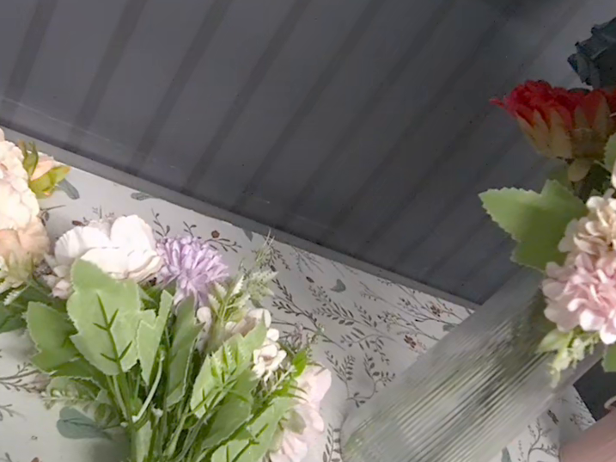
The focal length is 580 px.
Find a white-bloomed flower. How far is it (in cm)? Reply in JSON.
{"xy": [115, 246], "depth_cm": 29.6}
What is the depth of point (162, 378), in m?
0.310
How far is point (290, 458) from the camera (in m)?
0.365
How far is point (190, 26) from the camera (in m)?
0.457
